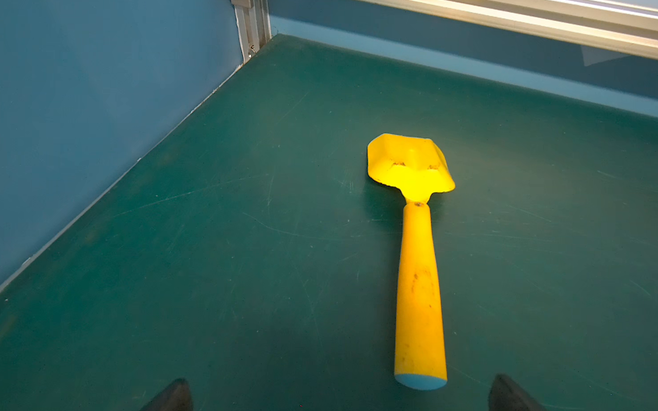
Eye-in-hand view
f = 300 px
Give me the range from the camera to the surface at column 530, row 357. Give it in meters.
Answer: 0.160 meters.
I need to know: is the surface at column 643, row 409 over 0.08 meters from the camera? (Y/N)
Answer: Y.
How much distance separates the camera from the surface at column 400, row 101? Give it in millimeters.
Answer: 300 millimeters.
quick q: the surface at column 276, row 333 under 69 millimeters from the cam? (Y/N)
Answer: N.
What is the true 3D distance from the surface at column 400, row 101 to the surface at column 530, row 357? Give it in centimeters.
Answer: 22.9 centimeters.
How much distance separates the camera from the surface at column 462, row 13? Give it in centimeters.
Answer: 28.6 centimeters.
